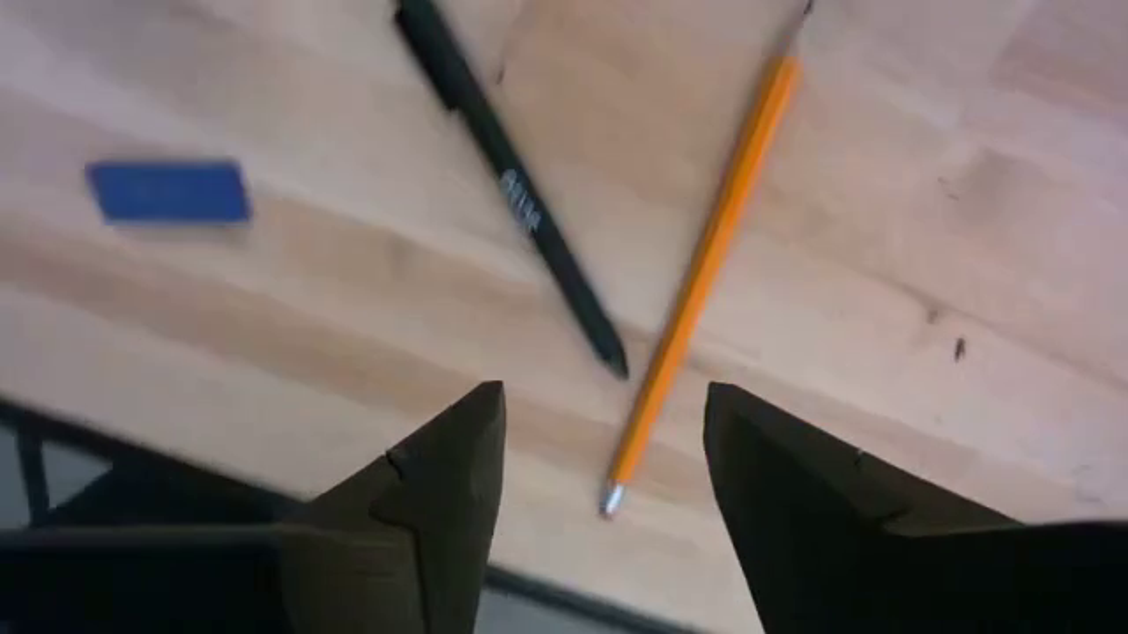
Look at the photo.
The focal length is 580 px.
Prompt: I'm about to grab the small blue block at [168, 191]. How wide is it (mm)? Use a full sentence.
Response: The width of the small blue block at [168, 191] is 21 millimeters.

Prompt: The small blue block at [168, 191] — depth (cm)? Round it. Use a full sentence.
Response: The small blue block at [168, 191] has a depth from the camera of 19 centimeters.

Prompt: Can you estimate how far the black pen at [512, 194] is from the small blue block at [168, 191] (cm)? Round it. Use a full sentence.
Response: The straight-line distance between the small blue block at [168, 191] and the black pen at [512, 194] is 12 centimeters.

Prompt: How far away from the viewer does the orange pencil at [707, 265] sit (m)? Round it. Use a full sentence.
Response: The camera sees the orange pencil at [707, 265] at a depth of 0.18 meters.

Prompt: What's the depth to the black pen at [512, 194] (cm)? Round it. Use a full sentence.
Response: The black pen at [512, 194] lies at roughly 17 centimeters from the camera.

